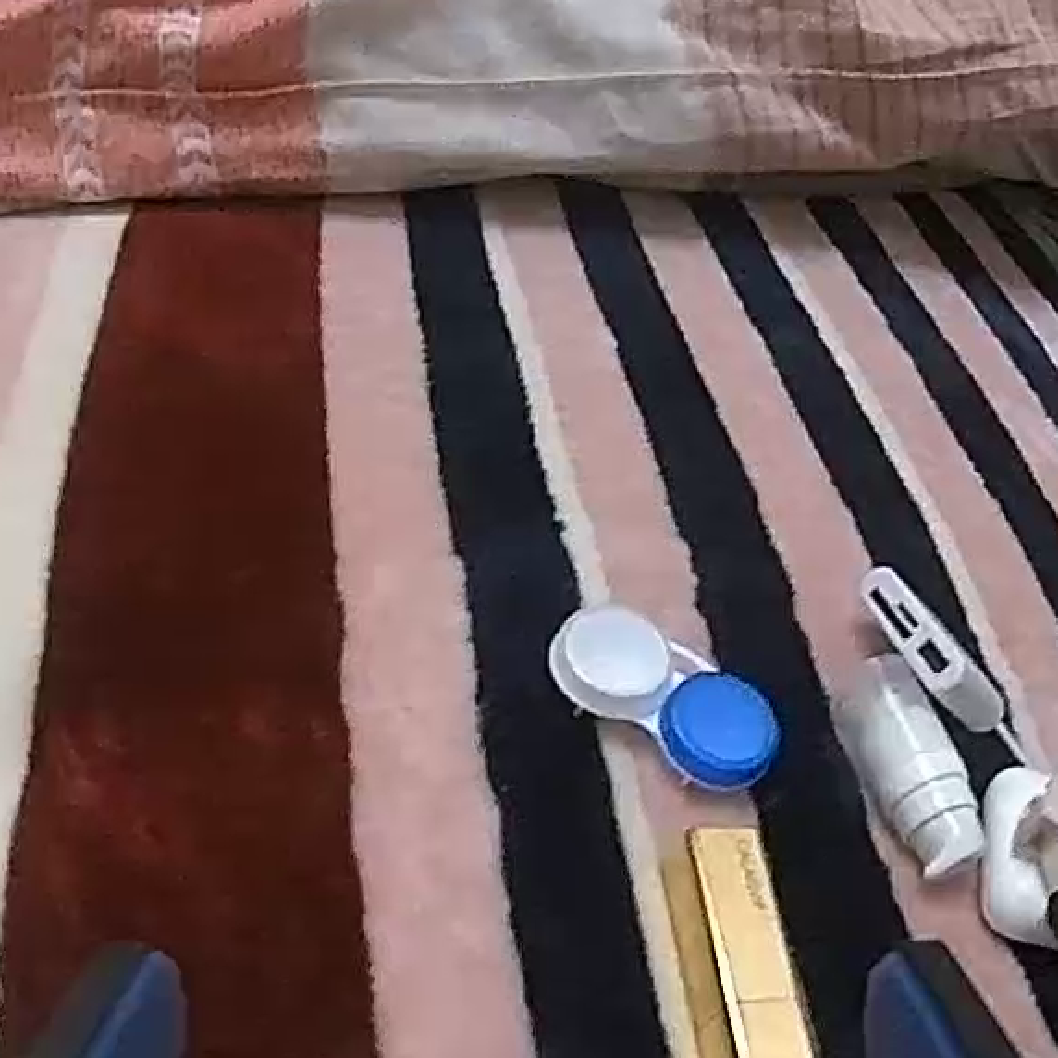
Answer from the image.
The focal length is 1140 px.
**A curtain is lowered over the photo from its top edge. Which of the blue cap near (720,727) or the gold bar near (731,944) gets covered first? Answer in JSON.**
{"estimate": "the blue cap"}

**If the image is revealed gradually from the bottom up, which of the blue cap near (720,727) or the gold bar near (731,944) appears last? Answer in JSON.**
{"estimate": "the blue cap"}

